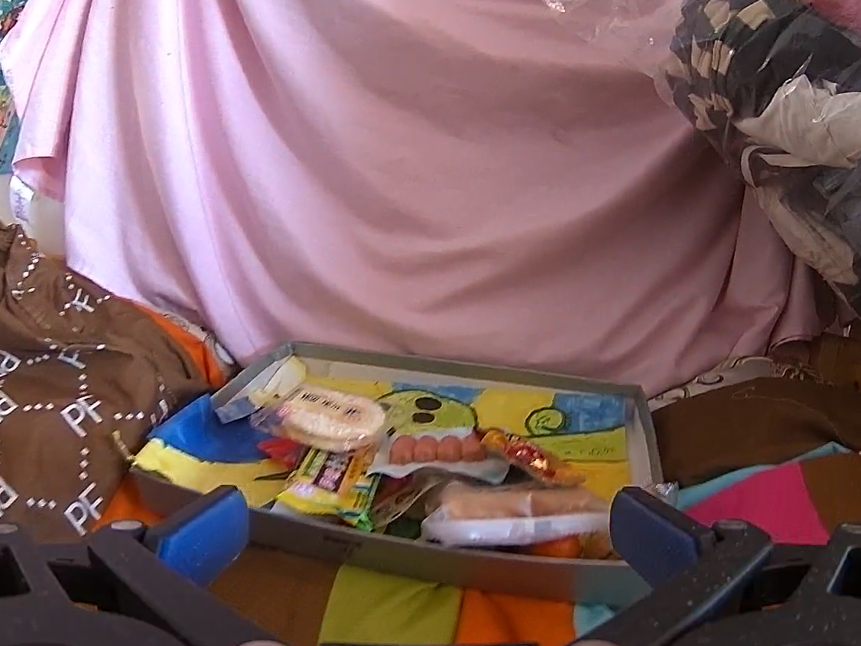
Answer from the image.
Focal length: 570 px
In which direction, left or right, would the grey shallow box at <583, 580> need to slide to be horizontally centred in this wrist-camera image? Answer in JSON. -> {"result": "left"}
Across the image, toward the meat snack pouch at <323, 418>, which way does the grey shallow box at <583, 580> need to go? Left or right? Answer in JSON. -> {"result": "left"}
The meat snack pouch doesn't move. Which direction in the frame, up or down, does the grey shallow box at <583, 580> have to travel to reach it? Answer in JSON. -> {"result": "up"}
